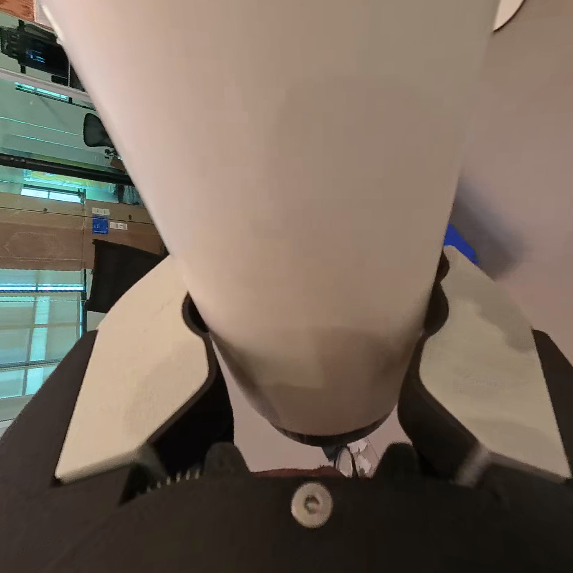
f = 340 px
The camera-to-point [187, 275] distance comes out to 0.077m.
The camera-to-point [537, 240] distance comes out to 0.291m.
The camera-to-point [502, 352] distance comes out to 0.075m.
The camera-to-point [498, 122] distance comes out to 0.319m.
